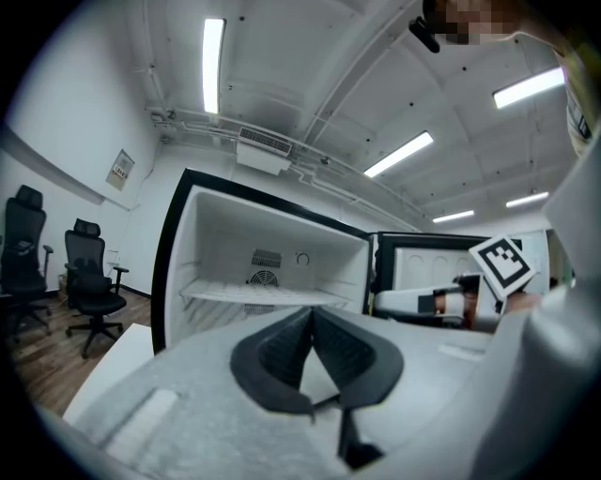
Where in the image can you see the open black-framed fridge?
[171, 262]

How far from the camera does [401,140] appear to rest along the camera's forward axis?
2036 millimetres

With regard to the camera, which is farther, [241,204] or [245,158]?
[245,158]

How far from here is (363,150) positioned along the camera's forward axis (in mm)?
2561

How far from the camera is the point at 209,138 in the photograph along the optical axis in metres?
2.228

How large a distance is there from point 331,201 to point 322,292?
3158 mm

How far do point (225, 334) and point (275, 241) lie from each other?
1.237 feet

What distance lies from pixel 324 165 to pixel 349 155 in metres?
0.647

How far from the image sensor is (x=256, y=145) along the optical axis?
204.2 centimetres

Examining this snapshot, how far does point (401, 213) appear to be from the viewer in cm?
392.8

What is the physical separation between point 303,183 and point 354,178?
1247 millimetres

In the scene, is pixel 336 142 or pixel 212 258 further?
pixel 336 142

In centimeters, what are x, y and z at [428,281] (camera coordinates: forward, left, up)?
(25.1, -28.1, -9.7)

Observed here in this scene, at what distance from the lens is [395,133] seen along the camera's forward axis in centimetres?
195.3

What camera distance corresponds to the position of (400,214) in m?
3.906

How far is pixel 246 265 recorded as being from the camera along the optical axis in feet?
1.262

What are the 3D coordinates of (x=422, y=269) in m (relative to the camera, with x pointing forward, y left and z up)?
(0.262, -0.268, -0.069)
